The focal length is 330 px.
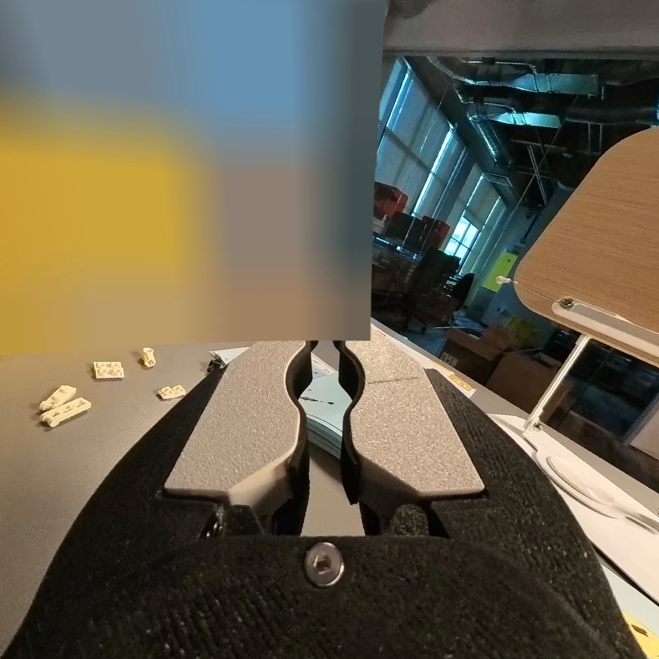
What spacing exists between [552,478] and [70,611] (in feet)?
1.308

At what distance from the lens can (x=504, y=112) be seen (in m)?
3.956

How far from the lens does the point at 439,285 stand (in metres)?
3.879

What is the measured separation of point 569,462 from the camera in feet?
1.216

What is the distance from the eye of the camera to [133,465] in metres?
0.068

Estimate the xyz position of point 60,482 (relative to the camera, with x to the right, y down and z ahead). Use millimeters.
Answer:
(-126, 72, 151)

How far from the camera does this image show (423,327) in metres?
4.393

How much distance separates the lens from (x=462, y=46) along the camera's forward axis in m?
2.708

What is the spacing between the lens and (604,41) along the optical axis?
2134mm

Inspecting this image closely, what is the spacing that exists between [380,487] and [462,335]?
3.122 m

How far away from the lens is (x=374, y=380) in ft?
0.301

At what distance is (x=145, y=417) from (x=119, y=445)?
1.07 inches

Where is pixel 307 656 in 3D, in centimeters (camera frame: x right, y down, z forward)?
(-0.3, 4.1, 4.0)

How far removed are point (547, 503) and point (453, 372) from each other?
51.2cm

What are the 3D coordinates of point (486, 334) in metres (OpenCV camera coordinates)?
(1.418, 0.055, 2.973)

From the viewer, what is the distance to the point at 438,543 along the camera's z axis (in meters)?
0.052
